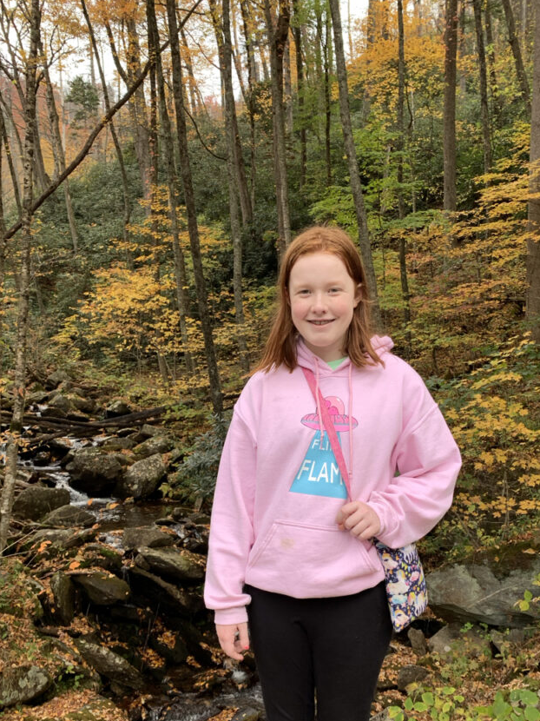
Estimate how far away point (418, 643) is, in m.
5.119
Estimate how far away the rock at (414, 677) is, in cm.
444.9
